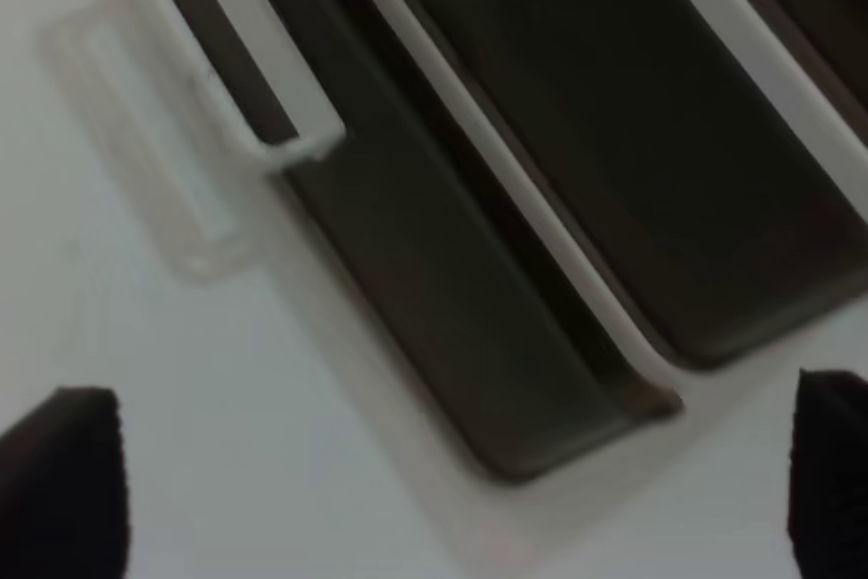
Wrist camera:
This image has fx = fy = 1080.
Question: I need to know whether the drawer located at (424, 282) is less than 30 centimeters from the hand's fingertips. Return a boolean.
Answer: True

